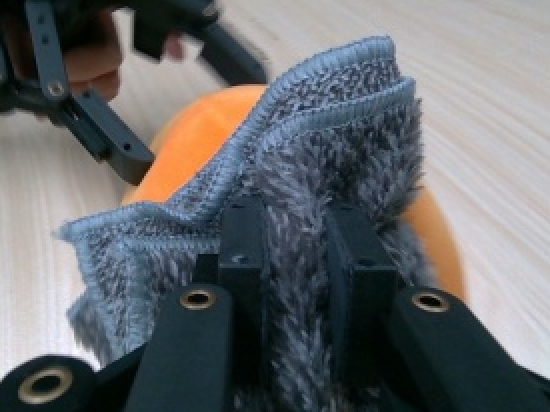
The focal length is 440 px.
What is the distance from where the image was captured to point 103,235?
0.355 feet

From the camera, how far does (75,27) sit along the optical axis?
0.20 m

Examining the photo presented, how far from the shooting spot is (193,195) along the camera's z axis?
0.354 feet

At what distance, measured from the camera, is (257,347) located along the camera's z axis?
73 millimetres

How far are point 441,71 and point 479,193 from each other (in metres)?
0.14

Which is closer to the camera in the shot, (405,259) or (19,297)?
(405,259)

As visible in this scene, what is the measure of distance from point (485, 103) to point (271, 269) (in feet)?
0.96

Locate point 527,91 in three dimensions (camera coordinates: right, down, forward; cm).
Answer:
(18.5, -8.5, 33.0)

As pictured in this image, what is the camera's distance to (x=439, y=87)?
1.113 feet

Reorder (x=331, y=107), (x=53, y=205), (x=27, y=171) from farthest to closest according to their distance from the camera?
(x=27, y=171) → (x=53, y=205) → (x=331, y=107)

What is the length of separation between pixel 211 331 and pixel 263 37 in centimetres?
39.1

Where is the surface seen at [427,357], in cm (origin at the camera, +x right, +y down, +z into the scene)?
(2.0, 2.0, 5.8)

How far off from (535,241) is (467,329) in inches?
8.03

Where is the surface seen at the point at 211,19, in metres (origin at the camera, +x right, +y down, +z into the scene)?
(-0.031, -0.090, 0.205)

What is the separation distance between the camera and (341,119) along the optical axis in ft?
0.32

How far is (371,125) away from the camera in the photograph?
98 mm

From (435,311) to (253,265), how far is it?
2.9 centimetres

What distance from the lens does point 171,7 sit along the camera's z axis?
20.0cm

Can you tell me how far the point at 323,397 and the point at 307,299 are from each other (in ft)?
0.06

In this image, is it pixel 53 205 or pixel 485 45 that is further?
pixel 485 45

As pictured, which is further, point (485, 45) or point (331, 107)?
point (485, 45)

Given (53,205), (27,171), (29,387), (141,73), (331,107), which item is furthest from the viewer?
(141,73)

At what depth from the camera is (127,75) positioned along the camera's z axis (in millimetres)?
373
